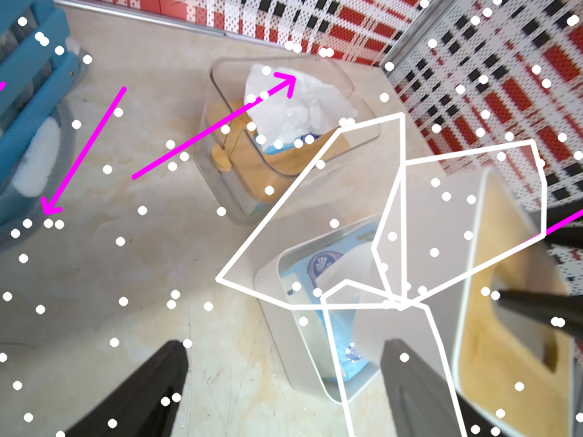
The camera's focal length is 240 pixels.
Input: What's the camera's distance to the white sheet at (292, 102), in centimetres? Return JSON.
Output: {"estimate_cm": 26.4}
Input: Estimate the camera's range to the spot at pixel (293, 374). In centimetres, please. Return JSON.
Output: {"estimate_cm": 22.9}
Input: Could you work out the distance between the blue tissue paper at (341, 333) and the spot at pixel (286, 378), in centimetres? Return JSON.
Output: {"estimate_cm": 7.7}
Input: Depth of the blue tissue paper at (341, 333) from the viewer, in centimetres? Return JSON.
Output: {"estimate_cm": 21.4}
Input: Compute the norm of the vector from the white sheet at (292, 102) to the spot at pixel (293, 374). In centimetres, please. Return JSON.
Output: {"estimate_cm": 25.5}
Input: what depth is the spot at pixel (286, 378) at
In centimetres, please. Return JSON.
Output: {"estimate_cm": 24.0}
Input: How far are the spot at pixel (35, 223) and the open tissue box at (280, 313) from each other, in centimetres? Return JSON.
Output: {"estimate_cm": 21.1}
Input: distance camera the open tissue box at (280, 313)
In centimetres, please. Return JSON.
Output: {"estimate_cm": 22.2}
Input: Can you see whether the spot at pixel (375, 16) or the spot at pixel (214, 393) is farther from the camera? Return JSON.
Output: {"estimate": "spot at pixel (375, 16)"}
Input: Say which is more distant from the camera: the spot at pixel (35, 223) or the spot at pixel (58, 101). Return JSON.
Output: {"estimate": "spot at pixel (58, 101)"}
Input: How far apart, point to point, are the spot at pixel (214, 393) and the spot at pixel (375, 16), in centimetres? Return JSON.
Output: {"estimate_cm": 70.6}
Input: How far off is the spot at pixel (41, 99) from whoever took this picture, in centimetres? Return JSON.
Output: {"estimate_cm": 20.1}
